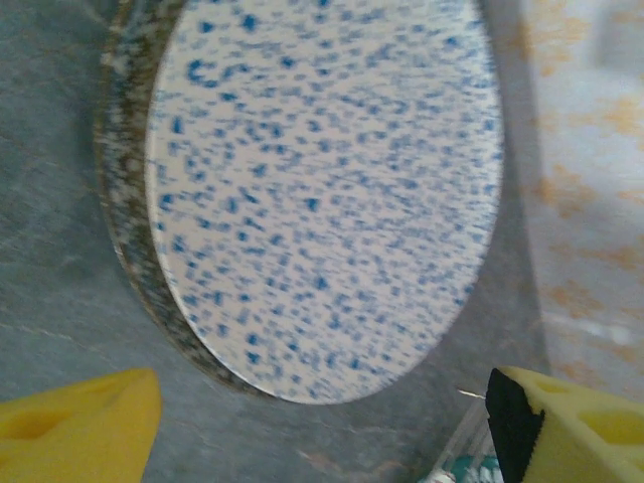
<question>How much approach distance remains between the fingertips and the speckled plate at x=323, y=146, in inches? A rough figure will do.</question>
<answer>5</answer>
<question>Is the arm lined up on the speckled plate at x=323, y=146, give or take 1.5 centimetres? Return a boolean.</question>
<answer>false</answer>
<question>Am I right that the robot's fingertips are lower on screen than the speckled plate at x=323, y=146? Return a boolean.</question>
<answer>true</answer>
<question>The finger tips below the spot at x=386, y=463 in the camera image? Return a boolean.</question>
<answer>false</answer>
